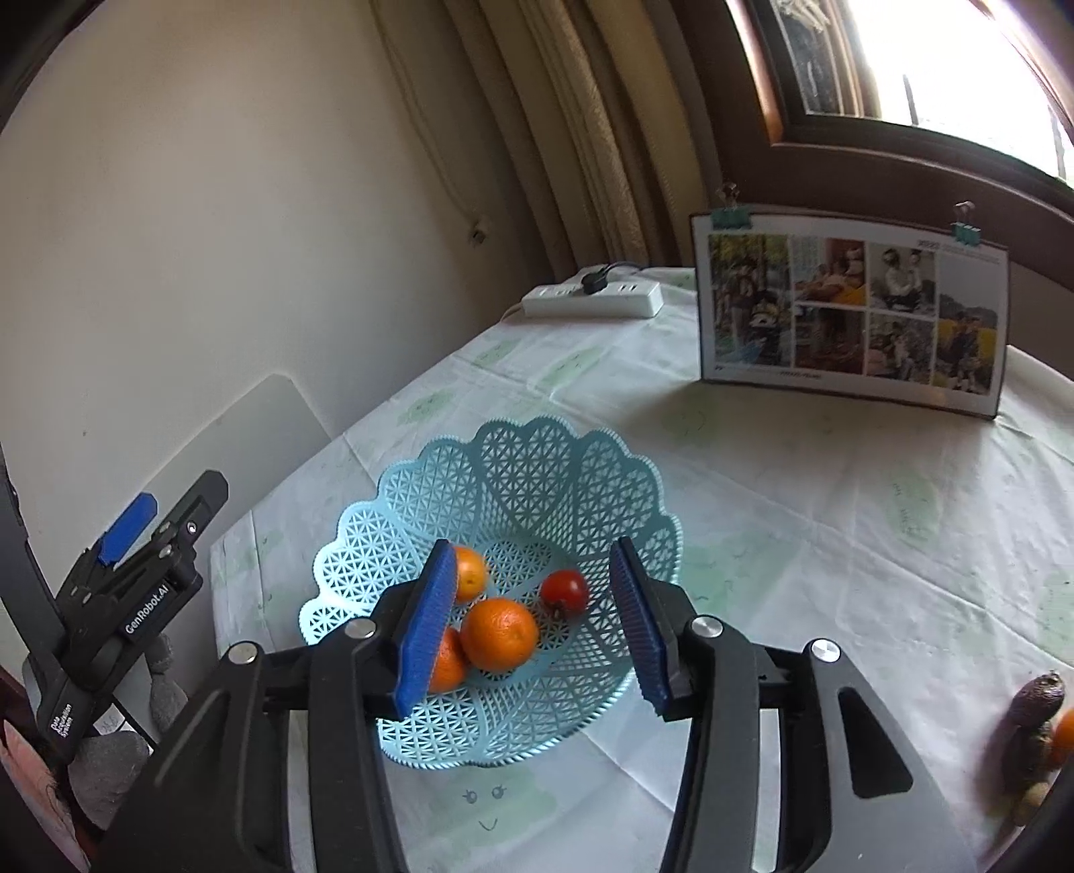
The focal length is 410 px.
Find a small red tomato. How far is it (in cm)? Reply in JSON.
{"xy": [564, 591], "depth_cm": 20.6}
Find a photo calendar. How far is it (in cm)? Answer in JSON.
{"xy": [853, 316], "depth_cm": 23.7}
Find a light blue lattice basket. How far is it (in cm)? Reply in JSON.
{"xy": [524, 464], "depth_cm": 28.1}
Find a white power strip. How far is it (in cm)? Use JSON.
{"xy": [595, 299], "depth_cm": 48.2}
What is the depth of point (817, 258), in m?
0.236
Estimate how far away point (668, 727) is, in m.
0.153
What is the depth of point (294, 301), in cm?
62.0
